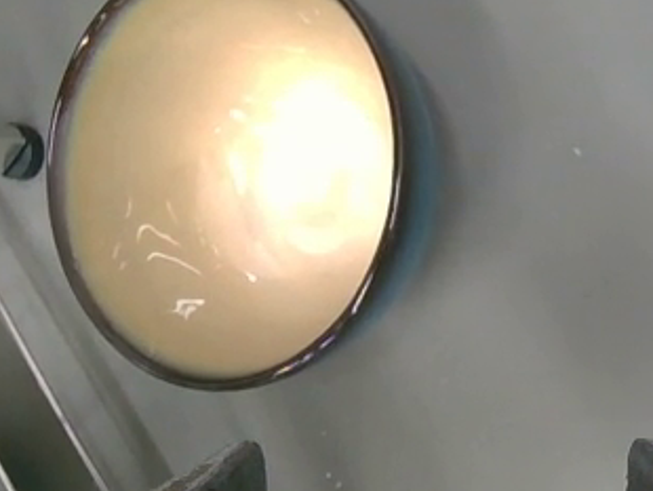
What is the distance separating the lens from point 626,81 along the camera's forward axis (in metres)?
0.243

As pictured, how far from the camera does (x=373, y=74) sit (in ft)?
0.708

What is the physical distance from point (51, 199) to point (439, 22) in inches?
5.28

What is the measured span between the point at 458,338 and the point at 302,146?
81 millimetres

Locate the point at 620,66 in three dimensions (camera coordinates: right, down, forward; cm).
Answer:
(8.8, -5.4, 24.5)

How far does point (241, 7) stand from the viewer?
0.256m

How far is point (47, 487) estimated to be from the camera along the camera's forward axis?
0.264m

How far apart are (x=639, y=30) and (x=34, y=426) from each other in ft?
0.740

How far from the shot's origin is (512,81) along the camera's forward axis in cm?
26.3

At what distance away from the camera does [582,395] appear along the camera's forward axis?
0.244 metres

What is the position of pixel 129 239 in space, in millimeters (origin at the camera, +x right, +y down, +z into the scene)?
(-60, -1, 272)

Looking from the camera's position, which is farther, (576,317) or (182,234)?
(182,234)

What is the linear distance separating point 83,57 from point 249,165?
5.8 centimetres

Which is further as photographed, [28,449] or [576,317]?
[28,449]

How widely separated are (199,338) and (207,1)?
0.098 m

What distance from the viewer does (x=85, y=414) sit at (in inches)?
14.01

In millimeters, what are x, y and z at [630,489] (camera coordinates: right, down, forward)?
(53, 43, 135)

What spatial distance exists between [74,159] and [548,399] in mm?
164

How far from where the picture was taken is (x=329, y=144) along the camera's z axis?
279 mm

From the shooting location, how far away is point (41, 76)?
1.231 feet
